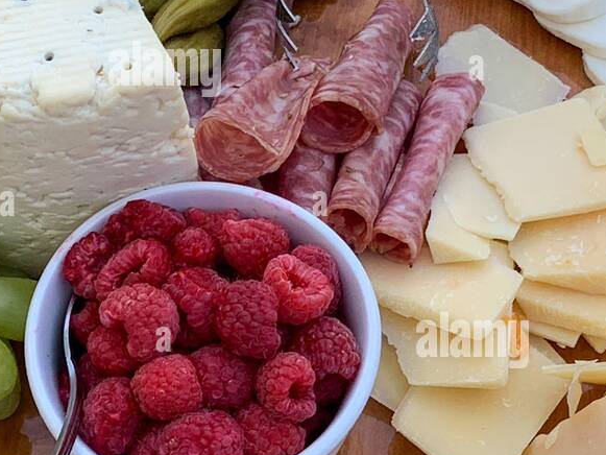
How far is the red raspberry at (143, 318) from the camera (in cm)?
37.3
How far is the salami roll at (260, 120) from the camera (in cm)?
45.1
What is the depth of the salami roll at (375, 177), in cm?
45.3
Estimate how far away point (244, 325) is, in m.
0.373
